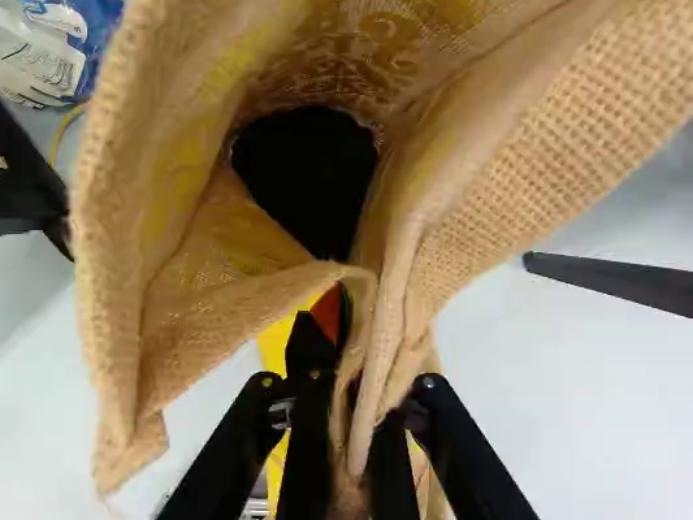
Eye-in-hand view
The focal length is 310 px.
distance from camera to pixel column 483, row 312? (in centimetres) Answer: approx. 65.1 centimetres
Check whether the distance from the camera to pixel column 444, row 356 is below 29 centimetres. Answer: no
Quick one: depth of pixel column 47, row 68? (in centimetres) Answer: approx. 42.4 centimetres
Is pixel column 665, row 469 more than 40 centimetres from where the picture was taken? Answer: yes
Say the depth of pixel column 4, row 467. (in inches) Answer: approx. 25.1 inches
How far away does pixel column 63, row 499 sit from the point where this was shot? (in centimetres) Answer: approx. 65.2 centimetres
